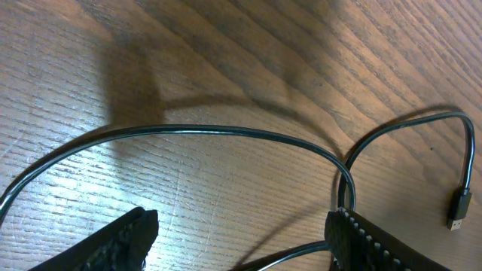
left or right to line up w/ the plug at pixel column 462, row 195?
right
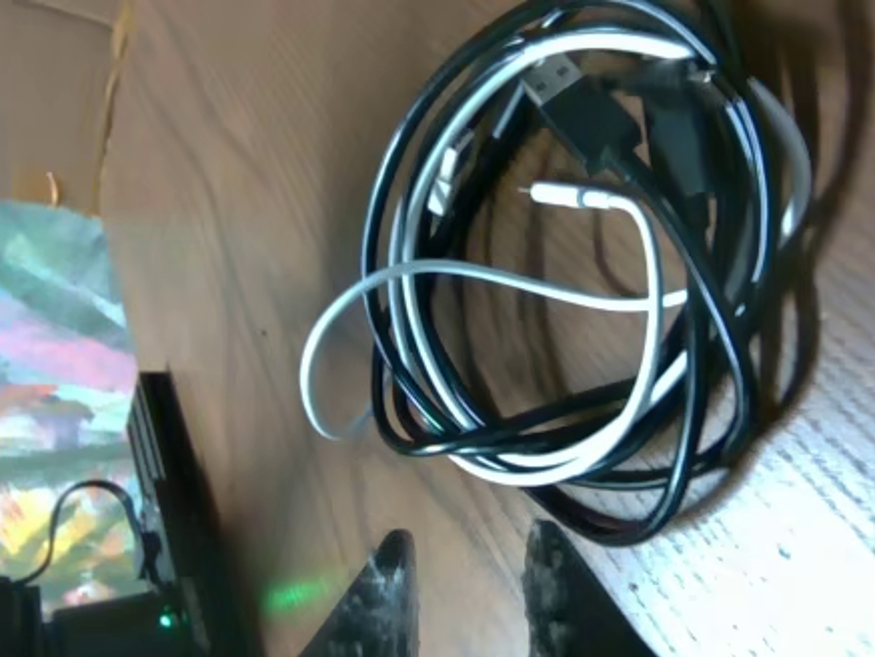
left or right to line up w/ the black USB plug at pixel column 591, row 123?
right
